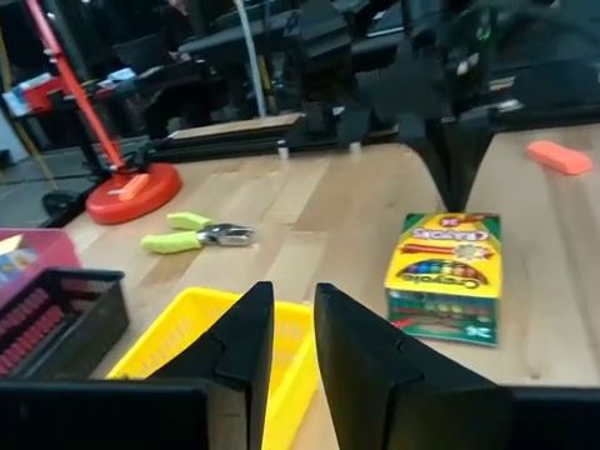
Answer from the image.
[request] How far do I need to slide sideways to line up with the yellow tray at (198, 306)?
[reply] Left: 5.2 centimeters.
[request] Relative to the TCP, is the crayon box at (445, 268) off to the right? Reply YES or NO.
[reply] YES.
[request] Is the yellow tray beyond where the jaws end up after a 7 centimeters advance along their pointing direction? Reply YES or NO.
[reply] YES.
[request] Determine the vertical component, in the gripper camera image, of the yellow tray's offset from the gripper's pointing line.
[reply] Down: 10.2 centimeters.
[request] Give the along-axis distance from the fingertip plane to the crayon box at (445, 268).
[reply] About 14.2 centimeters.
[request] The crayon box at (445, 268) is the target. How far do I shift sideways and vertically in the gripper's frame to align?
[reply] Right: 11.4 centimeters; down: 5.8 centimeters.
